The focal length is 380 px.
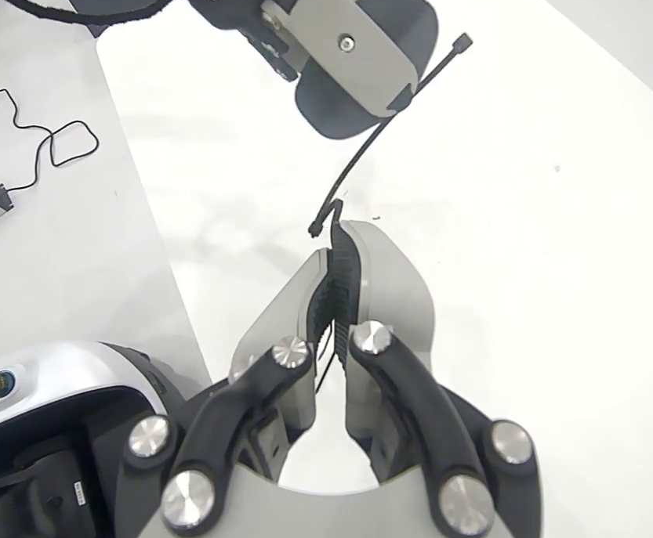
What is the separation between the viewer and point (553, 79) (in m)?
0.434

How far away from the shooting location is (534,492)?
0.066 m

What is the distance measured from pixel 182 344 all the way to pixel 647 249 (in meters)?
0.954

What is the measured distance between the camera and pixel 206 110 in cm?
45.0

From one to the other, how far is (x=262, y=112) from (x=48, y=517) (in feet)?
2.593

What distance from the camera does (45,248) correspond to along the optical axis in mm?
1130

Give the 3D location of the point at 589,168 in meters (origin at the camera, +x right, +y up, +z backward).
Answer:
(0.285, 0.107, -0.391)

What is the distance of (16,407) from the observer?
630 mm

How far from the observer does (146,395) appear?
2.252 ft

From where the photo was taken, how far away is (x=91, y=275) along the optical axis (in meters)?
1.088

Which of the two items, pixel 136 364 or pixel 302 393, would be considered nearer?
pixel 302 393

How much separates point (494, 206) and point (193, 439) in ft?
1.262

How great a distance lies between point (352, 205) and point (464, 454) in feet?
1.118

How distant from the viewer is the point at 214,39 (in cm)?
49.6

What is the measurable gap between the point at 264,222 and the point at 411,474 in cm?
34.4

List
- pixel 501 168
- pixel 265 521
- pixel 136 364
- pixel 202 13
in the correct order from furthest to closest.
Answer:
1. pixel 136 364
2. pixel 501 168
3. pixel 202 13
4. pixel 265 521

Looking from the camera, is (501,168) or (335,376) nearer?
(335,376)

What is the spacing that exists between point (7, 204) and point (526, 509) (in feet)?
5.139

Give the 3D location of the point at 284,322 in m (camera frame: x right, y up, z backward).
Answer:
(-0.009, -0.013, -0.097)

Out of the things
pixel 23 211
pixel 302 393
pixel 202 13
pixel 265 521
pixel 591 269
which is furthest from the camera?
pixel 23 211

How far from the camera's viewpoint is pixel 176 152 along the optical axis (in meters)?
0.429

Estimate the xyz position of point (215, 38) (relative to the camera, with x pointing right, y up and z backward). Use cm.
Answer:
(-14.7, 32.0, -49.6)
